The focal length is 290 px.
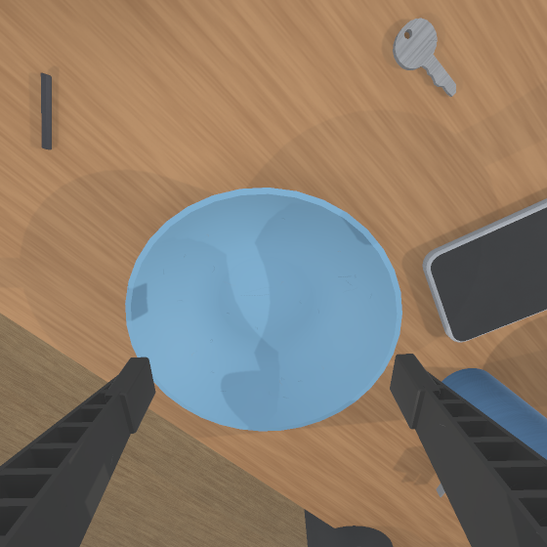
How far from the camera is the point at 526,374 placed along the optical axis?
22.3 centimetres

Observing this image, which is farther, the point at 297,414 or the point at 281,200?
the point at 297,414

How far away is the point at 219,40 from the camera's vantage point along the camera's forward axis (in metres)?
0.15

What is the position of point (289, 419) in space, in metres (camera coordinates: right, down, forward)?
(0.011, 0.097, 0.190)

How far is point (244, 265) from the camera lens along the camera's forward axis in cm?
18.7

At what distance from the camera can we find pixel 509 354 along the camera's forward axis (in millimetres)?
216

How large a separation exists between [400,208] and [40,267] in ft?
0.78

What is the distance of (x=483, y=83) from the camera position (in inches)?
6.09

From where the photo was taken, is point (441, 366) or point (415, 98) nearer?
point (415, 98)

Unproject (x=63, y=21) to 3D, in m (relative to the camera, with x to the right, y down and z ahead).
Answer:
(-0.107, -0.128, 0.145)

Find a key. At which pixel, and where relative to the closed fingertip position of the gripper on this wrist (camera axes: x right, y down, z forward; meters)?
(421, 53), offset (0.077, -0.153, 0.035)

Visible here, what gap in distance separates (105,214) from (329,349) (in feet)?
0.56

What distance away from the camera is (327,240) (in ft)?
0.55

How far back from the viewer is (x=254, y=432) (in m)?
0.24

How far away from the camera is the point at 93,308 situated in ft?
0.66

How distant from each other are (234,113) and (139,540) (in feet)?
7.67

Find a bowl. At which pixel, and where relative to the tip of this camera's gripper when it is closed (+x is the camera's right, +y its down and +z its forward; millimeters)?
[264, 309], offset (-6, -15, 86)

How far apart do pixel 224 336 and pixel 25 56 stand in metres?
0.19

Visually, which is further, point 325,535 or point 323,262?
point 325,535
